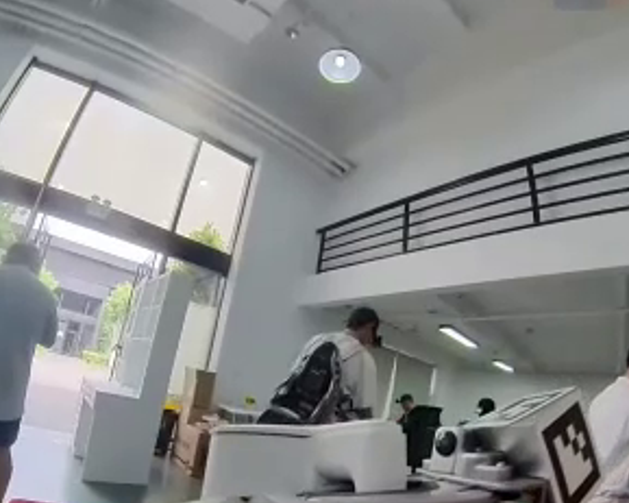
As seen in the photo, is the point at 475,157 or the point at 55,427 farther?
the point at 475,157

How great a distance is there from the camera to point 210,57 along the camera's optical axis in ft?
12.59

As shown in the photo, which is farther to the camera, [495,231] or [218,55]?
[218,55]

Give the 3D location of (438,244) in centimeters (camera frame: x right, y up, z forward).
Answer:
(120.5, 8.8, 330.1)

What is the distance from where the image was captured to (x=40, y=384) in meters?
2.31

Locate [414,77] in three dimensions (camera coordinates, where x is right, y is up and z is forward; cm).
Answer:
(136.5, 231.3, 439.7)

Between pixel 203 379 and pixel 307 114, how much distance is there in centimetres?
388.0

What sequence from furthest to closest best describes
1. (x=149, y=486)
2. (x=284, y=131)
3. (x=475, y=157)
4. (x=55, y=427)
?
(x=284, y=131), (x=475, y=157), (x=55, y=427), (x=149, y=486)

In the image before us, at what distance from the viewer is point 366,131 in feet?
16.05

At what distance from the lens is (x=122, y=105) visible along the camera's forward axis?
11.583 feet

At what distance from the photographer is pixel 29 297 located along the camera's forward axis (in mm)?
1122

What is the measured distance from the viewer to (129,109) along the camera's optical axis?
140.67 inches

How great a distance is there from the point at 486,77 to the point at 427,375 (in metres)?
4.82

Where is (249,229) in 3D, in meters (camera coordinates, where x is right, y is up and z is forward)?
(-0.773, 0.279, 3.989)

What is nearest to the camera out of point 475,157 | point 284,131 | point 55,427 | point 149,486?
point 149,486

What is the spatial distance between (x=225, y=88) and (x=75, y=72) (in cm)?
176.4

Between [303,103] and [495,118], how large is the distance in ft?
8.38

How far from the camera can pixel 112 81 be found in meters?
3.30

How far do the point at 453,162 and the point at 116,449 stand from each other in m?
4.11

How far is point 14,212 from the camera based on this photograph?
2515 millimetres

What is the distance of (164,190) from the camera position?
3605 millimetres

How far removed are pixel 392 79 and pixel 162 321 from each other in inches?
165.65
